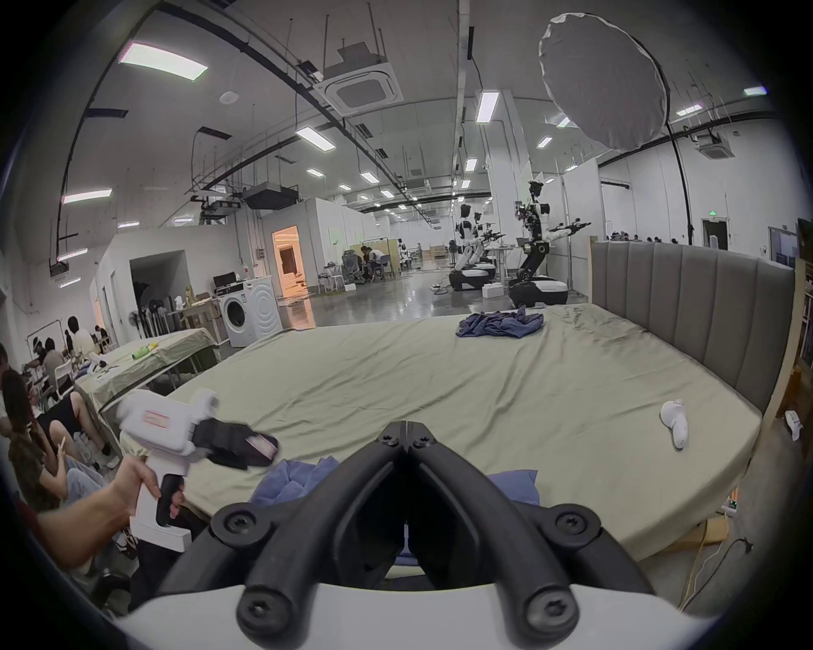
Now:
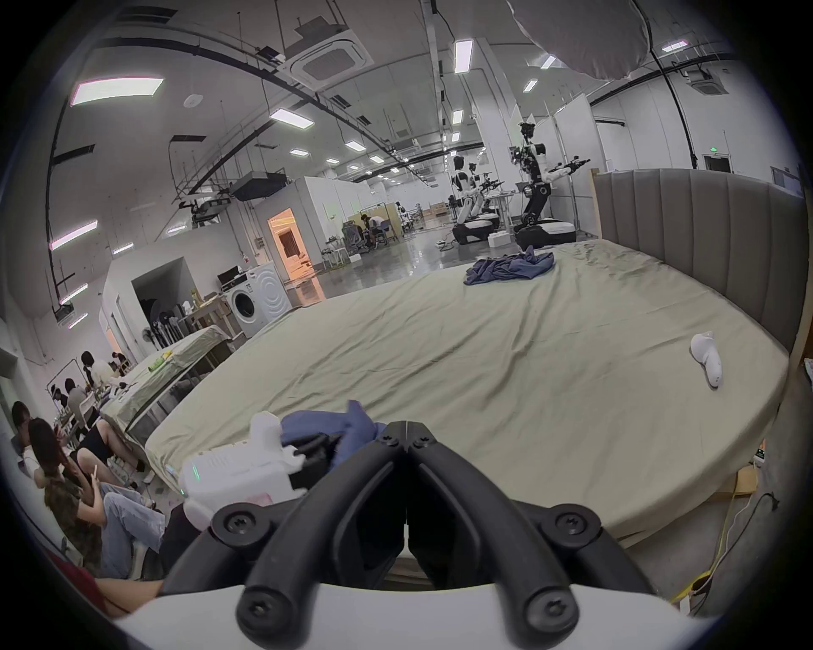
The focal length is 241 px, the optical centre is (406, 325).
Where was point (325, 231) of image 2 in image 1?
[326, 255]
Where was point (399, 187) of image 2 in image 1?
[404, 224]
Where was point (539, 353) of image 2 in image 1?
[519, 410]
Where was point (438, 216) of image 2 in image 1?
[436, 258]
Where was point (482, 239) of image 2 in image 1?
[476, 288]
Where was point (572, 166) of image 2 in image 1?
[572, 228]
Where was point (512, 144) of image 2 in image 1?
[518, 198]
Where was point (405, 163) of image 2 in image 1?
[414, 201]
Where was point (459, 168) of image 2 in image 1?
[464, 216]
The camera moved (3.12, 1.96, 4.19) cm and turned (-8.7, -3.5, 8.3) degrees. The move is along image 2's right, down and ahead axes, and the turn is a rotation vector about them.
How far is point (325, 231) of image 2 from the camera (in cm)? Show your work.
Same point in image 1: (326, 255)
Lens distortion: too large to triangulate
Estimated depth ≈ 684.8 cm
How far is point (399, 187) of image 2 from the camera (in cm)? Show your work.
Same point in image 1: (404, 224)
Lens distortion: too large to triangulate
Estimated depth ≈ 685.9 cm
